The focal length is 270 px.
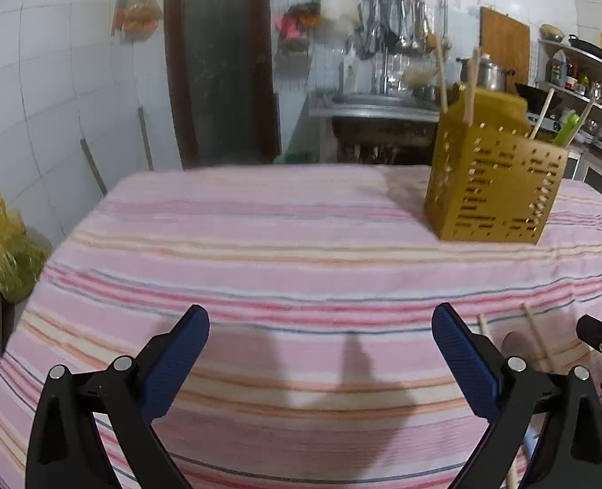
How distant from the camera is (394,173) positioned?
0.391 metres

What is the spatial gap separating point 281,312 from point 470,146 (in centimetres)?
21.8

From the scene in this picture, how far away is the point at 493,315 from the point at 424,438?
4.73 inches

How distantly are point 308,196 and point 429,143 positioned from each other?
915 mm

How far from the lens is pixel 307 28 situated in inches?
41.87

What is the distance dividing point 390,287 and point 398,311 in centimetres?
2.6

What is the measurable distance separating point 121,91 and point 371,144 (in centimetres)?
141.1

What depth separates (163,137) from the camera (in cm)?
148.2

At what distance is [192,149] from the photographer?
1.550 metres

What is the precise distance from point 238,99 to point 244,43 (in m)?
0.338

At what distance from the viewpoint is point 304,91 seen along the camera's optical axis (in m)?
1.309

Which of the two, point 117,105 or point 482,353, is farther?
point 117,105

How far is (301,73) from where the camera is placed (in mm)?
1246

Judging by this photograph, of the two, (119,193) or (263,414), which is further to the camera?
(119,193)

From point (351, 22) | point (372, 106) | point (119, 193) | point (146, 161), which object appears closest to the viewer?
point (119, 193)

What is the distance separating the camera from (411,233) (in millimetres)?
273

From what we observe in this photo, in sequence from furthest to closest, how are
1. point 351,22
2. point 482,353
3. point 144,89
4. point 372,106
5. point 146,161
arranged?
point 146,161
point 144,89
point 351,22
point 372,106
point 482,353

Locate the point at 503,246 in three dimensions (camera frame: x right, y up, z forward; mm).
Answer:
(231, -5, 249)

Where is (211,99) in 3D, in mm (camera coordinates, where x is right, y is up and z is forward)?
(-537, 831, 1362)

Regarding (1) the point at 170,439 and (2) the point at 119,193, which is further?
(2) the point at 119,193

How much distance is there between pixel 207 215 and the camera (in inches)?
12.30

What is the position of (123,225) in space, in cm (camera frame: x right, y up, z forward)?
(-23.1, 2.1, 29.9)

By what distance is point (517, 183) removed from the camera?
0.211 meters
